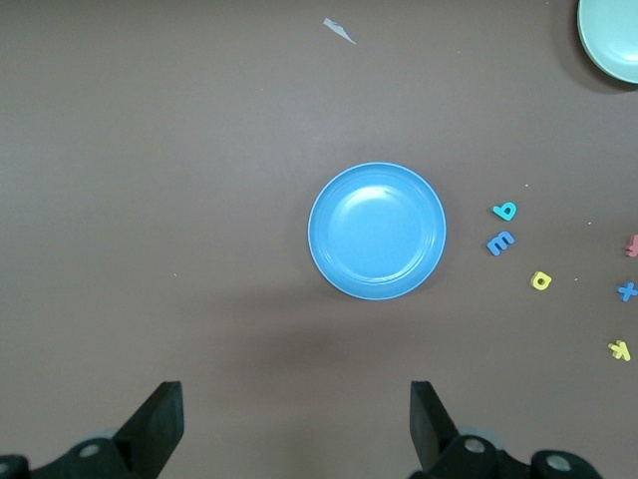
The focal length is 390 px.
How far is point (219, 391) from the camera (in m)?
0.602
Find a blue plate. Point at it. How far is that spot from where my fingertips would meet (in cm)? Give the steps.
Where the fingertips would meet: at (297, 390), depth ≈ 16.4 cm
Blue plate: at (377, 217), depth ≈ 56.6 cm
Ahead = object depth − fingertip depth = 56.6 − 16.4 = 40.2 cm
Right of the fingertips ≈ 9.1 cm
Down from the fingertips ≈ -10.1 cm
Total distance = √(ahead² + right² + down²) = √(40.2² + 9.1² + (-10.1)²) = 42.4 cm
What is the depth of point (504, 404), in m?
0.608
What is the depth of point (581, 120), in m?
0.559
